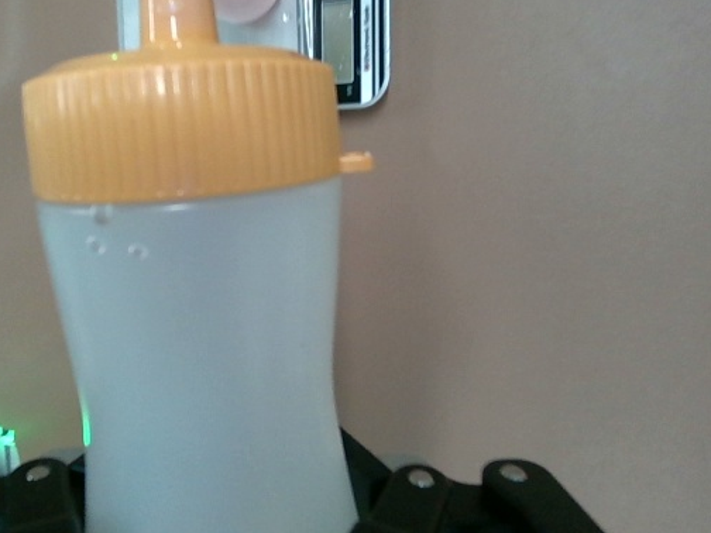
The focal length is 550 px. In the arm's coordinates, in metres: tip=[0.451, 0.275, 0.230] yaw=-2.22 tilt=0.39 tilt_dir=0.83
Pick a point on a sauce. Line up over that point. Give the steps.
Sauce: pixel (198, 346)
Spot straight below the gripper: (388, 280)
Offset right in the image ≈ 0.025 m (as if seen from straight overhead; perspective puts the point's pixel left of the landing spot)
Offset up in the image ≈ 0.044 m (as if seen from straight overhead; perspective puts the point's pixel below the landing spot)
Image right, in the arm's axes = (cos(yaw), sin(yaw)) = (cos(-2.22), sin(-2.22)) = (-0.605, -0.797)
Image up, in the arm's axes = (-sin(yaw), cos(yaw)) = (0.797, -0.605)
Move = offset right × image right + offset up × image up = 0.025 × (-0.605, -0.797) + 0.044 × (0.797, -0.605) = (0.020, -0.047) m
New position = tip + move = (0.451, 0.275) + (0.020, -0.047) = (0.471, 0.228) m
Length of the move = √(0.020² + (-0.047)²) = 0.051 m
Already lined up (within 0.02 m)? 0.051 ≥ 0.02, so no
